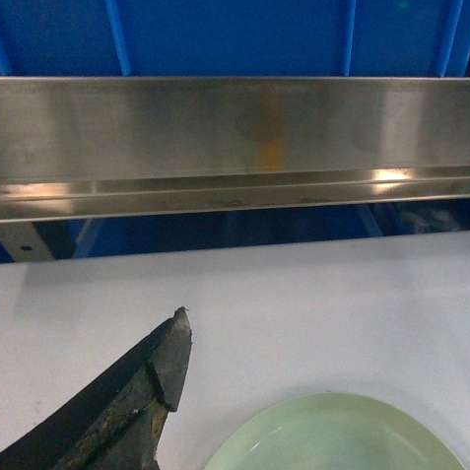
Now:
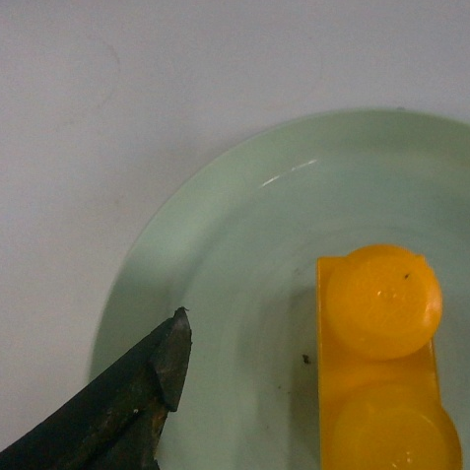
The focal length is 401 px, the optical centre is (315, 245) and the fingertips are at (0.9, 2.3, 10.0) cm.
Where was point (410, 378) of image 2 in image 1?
out of view
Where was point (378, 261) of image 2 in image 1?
out of view
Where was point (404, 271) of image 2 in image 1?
out of view
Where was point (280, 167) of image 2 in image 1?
[261, 435]
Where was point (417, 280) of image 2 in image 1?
out of view
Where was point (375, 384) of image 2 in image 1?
out of view
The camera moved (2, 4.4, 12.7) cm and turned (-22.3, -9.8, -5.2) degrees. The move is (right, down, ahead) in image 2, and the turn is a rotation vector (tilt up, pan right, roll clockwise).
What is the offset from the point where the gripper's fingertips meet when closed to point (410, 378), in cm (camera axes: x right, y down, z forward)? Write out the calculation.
In image 1: out of view, so can't triangulate
Depth ~ 9.0 cm
Right of the camera = (x - centre x) * depth / focal length = (410 - 315) * 9.0 / 401 = 2.1 cm
Down from the camera = (y - centre y) * depth / focal length = (378 - 245) * 9.0 / 401 = 3.0 cm
Offset = (right, down, depth) - fingertips = (2.1, 3.0, 9.0) - (0.9, 2.3, 10.0) = (1.2, 0.7, -1.0) cm
Between the fingers? yes
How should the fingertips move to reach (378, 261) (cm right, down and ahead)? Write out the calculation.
In image 1: out of view, so can't triangulate
Depth ~ 9.2 cm
Right of the camera = (x - centre x) * depth / focal length = (378 - 315) * 9.2 / 401 = 1.4 cm
Down from the camera = (y - centre y) * depth / focal length = (261 - 245) * 9.2 / 401 = 0.4 cm
Offset = (right, down, depth) - fingertips = (1.4, 0.4, 9.2) - (0.9, 2.3, 10.0) = (0.5, -1.9, -0.8) cm
Between the fingers? no
